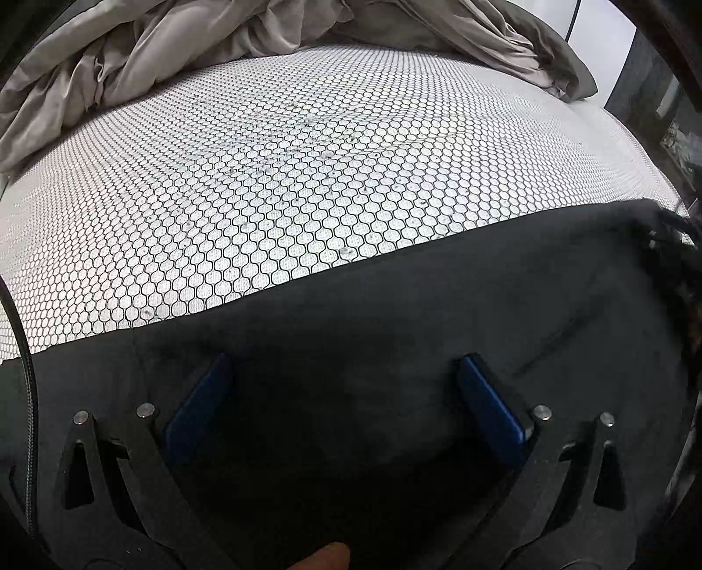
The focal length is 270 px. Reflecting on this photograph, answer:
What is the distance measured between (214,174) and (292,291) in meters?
0.118

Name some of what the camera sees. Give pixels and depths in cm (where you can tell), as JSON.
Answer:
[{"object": "white honeycomb-patterned mattress", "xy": [285, 175], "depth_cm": 17.2}, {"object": "crumpled grey sheet", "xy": [153, 48]}, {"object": "black pants", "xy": [395, 315], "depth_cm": 12.7}]

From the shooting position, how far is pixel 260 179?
17.0 centimetres

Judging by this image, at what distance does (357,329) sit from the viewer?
0.405ft

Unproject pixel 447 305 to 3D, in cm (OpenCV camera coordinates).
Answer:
(5.1, 1.3, 13.0)

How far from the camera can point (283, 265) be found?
0.460 ft

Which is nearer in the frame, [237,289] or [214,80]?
[237,289]

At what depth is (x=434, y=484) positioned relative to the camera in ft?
0.290

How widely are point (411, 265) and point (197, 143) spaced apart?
21.5 centimetres

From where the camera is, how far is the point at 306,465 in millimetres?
94

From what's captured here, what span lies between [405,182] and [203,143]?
18.0cm

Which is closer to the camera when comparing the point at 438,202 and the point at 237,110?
the point at 438,202

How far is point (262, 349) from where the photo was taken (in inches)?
4.65

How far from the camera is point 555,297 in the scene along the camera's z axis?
13.3 centimetres

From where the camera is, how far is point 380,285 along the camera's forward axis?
134 millimetres

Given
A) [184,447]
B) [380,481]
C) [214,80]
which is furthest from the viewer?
[214,80]

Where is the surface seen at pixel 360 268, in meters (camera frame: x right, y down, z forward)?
(0.008, -0.006, 0.138)

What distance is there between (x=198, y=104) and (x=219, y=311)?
0.276 meters
